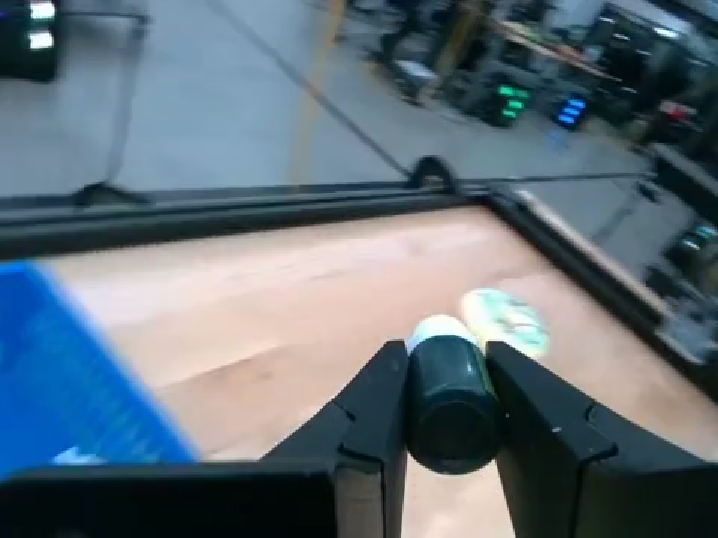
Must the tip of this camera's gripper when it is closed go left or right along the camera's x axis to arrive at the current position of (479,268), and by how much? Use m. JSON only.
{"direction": "right", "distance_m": 0.113}

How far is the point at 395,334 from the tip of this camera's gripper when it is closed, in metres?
0.274

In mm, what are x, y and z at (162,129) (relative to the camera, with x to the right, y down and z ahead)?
(-833, -596, 2141)

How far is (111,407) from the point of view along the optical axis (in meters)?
0.207

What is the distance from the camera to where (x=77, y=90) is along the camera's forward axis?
2.100m

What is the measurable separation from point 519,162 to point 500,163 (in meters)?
0.344

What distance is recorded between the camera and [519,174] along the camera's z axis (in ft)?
12.200

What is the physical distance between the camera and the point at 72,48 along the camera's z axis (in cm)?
237.1

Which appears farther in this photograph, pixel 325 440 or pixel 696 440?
pixel 696 440

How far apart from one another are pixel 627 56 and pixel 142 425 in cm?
561.5

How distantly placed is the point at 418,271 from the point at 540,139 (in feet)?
16.282

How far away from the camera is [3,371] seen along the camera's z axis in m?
0.239

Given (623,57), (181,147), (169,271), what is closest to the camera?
(169,271)

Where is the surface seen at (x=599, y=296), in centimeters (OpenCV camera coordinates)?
(29.9, 3.4, 57.8)

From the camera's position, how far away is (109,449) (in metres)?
0.212

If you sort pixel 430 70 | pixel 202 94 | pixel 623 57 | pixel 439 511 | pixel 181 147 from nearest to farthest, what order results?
pixel 439 511 < pixel 181 147 < pixel 202 94 < pixel 430 70 < pixel 623 57

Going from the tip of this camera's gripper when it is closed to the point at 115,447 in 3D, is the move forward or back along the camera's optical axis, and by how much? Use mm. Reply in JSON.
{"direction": "forward", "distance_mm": 101}

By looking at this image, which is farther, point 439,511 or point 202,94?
point 202,94

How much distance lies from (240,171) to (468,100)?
294.2 cm

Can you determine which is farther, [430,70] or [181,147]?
[430,70]

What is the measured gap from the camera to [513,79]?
4.436m

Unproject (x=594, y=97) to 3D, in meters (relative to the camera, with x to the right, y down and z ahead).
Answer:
(2.504, -1.820, 4.948)

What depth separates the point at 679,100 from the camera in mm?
4501

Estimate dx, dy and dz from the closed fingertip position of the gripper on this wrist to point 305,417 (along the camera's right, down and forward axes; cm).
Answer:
(-5.0, 6.8, 18.1)

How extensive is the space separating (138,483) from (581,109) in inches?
230.48

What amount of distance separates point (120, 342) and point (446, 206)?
419 millimetres

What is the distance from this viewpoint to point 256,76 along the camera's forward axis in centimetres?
304.5
